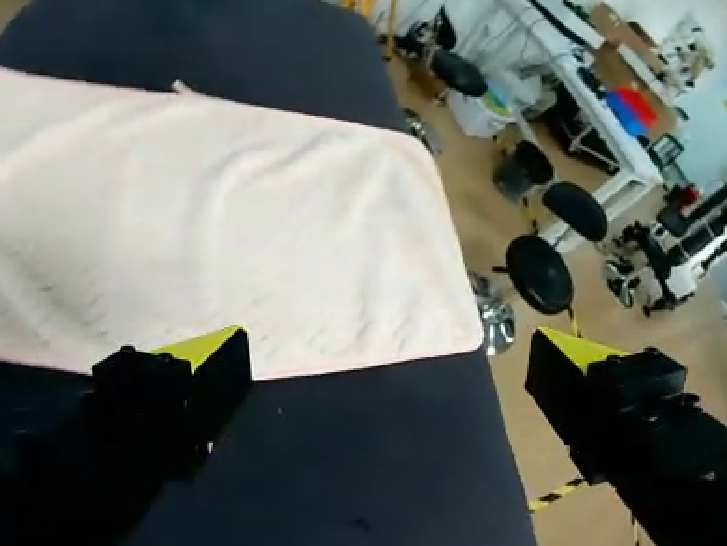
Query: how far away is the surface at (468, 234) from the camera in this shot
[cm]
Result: It's roughly 160.6 cm from the lens.
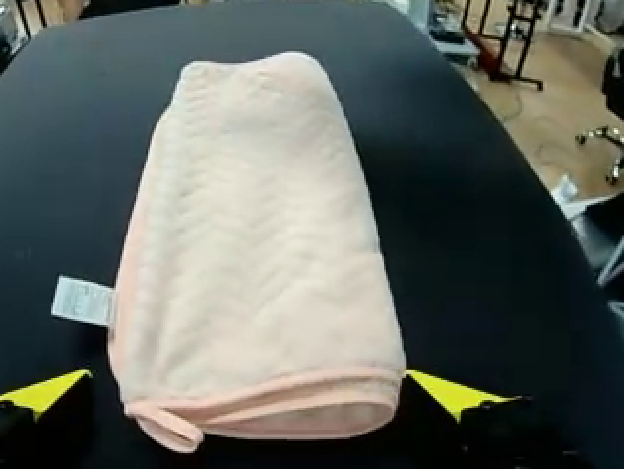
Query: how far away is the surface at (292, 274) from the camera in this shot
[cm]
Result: It's roughly 23.7 cm from the lens.
